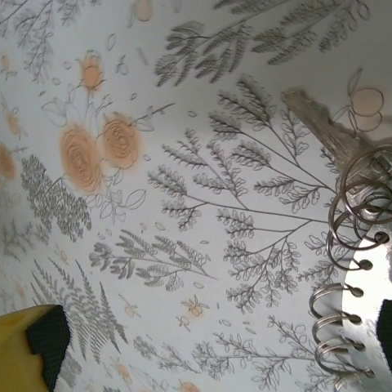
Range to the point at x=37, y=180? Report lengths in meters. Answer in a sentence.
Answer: The camera sees the point at x=37, y=180 at a depth of 0.242 meters.
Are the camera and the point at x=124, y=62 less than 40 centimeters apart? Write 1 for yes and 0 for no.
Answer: 1
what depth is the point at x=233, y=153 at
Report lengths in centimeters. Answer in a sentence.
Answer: The point at x=233, y=153 lies at roughly 13.0 centimeters from the camera.
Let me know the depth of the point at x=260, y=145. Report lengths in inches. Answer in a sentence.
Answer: The range from the camera to the point at x=260, y=145 is 4.8 inches.
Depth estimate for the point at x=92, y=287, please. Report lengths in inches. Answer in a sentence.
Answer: The distance from the camera to the point at x=92, y=287 is 9.4 inches.
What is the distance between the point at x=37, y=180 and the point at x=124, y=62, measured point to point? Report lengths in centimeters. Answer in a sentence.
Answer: From the point at x=37, y=180 to the point at x=124, y=62 it is 13.2 centimeters.
